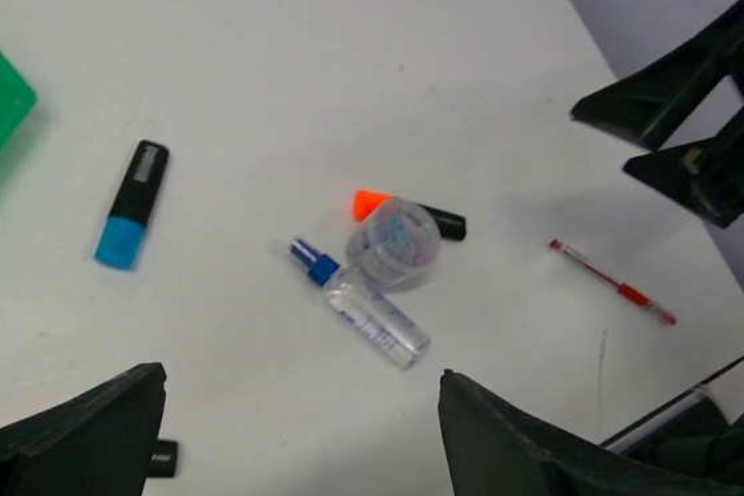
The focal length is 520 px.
**Question:** What does the blue highlighter at column 131, row 203 measure across?
**Answer:** About 2.6 centimetres

**Question:** which one closer to camera, the blue highlighter at column 131, row 203 or the red pen at column 620, row 287?
**Answer:** The blue highlighter

**Question:** The red pen at column 620, row 287 from the blue highlighter at column 131, row 203, distance?
**Answer:** About 45.3 centimetres

